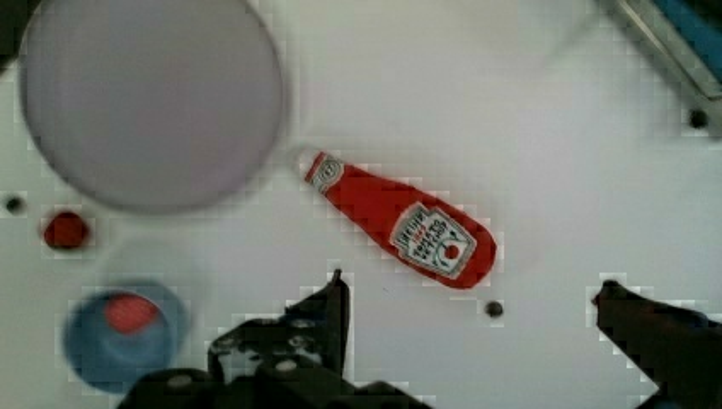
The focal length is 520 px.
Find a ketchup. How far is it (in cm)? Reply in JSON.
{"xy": [419, 229], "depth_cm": 48.3}
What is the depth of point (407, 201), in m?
0.490
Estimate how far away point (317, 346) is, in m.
0.113
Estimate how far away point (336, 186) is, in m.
0.504
